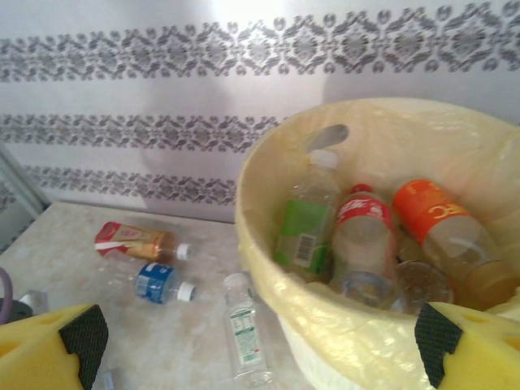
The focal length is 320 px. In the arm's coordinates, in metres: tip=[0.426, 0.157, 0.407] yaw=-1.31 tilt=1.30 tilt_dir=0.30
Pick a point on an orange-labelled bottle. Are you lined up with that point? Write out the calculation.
Orange-labelled bottle: at (439, 223)
Spot straight below the gripper: below the image
Offset right in the image ≈ 0.153 m
Offset up in the image ≈ 0.170 m
Image right, in the arm's axes = (cos(yaw), sin(yaw)) = (cos(-1.31), sin(-1.31)) = (0.258, -0.966)
Image up, in the arm's axes = (-sin(yaw), cos(yaw)) = (0.966, 0.258)
Move = offset right × image right + offset up × image up = 0.153 × (0.258, -0.966) + 0.170 × (0.966, 0.258) = (0.204, -0.104) m
Target = tip + move = (0.426, 0.157) + (0.204, -0.104) = (0.630, 0.053) m
Length of the move = √(0.204² + (-0.104)²) = 0.229 m
Lined up (within 0.02 m)? 0.229 ≥ 0.02, so no
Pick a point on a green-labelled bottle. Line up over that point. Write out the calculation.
Green-labelled bottle: at (302, 220)
Spot straight below the gripper: below the image
Offset right in the image ≈ 0.022 m
Offset up in the image ≈ 0.198 m
Image right, in the arm's axes = (cos(yaw), sin(yaw)) = (cos(-1.31), sin(-1.31)) = (0.258, -0.966)
Image up, in the arm's axes = (-sin(yaw), cos(yaw)) = (0.966, 0.258)
Move = offset right × image right + offset up × image up = 0.022 × (0.258, -0.966) + 0.198 × (0.966, 0.258) = (0.197, 0.030) m
Target = tip + move = (0.426, 0.157) + (0.197, 0.030) = (0.623, 0.187) m
Length of the move = √(0.197² + 0.030²) = 0.199 m
Lined up already (within 0.02 m)? 0.199 ≥ 0.02, so no
